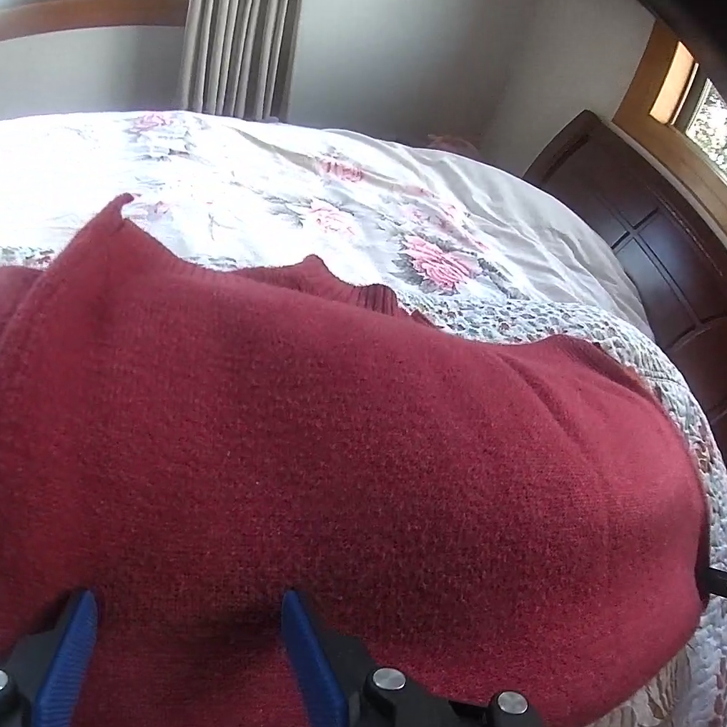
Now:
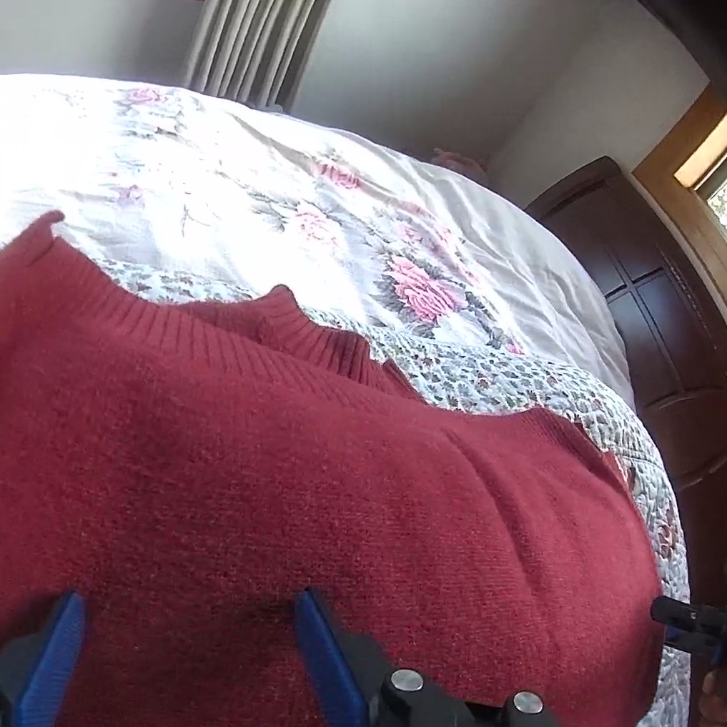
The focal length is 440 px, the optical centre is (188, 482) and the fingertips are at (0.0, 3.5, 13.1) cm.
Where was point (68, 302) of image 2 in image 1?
[145, 265]
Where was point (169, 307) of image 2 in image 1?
[223, 272]
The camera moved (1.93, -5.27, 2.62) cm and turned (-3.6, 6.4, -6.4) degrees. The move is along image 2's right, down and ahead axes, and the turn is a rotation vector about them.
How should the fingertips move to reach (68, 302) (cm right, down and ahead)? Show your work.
In image 1: (145, 265)
Lens distortion: too large to triangulate
Estimated depth ≈ 17.0 cm
Right of the camera ≈ -5.1 cm
Down from the camera ≈ -7.6 cm
Offset = (right, down, depth) − fingertips = (-5.1, -7.6, 17.0) − (0.0, 3.5, 13.1) = (-5.1, -11.1, 3.9) cm
Between the fingers? no
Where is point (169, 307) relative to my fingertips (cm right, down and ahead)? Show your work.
In image 1: (223, 272)
Lens distortion: too large to triangulate
Estimated depth ≈ 21.9 cm
Right of the camera ≈ -1.0 cm
Down from the camera ≈ -9.2 cm
Offset = (right, down, depth) − fingertips = (-1.0, -9.2, 21.9) − (0.0, 3.5, 13.1) = (-1.0, -12.7, 8.8) cm
Between the fingers? no
